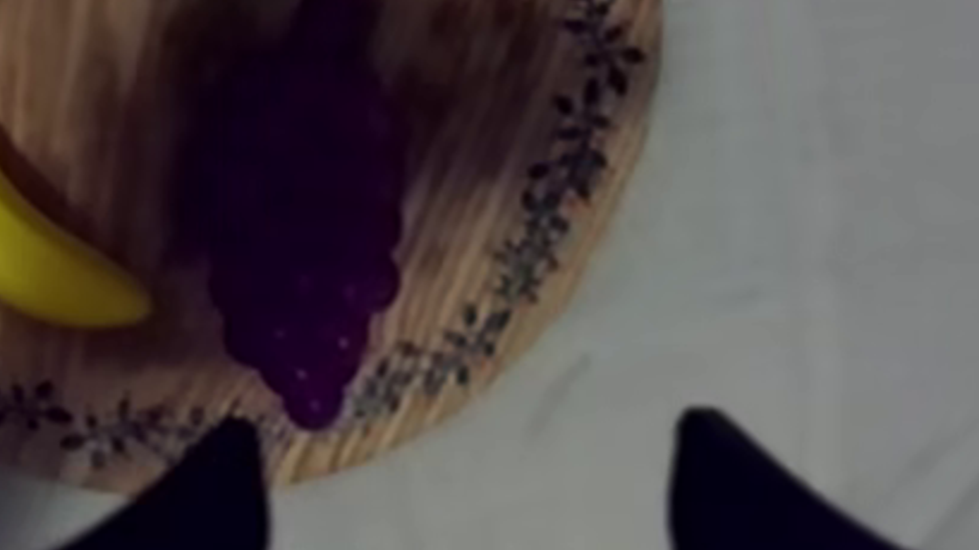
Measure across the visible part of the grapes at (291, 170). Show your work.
Actual size ≈ 11.1 cm
Edge pixels: (279, 396), (301, 0)
Apparent size = √((301 - 279)² + (396 - 0)²) = 397 px
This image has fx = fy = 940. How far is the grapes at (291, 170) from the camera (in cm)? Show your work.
Distance = focal length · actual size / apparent size = 940 · 11.1 / 397 = 26.3 cm
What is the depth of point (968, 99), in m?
0.337
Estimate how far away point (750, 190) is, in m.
0.321
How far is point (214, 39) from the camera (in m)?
0.266
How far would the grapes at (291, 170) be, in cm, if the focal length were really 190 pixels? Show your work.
Distance = focal length · actual size / apparent size = 190 · 11.1 / 397 = 5.3 cm
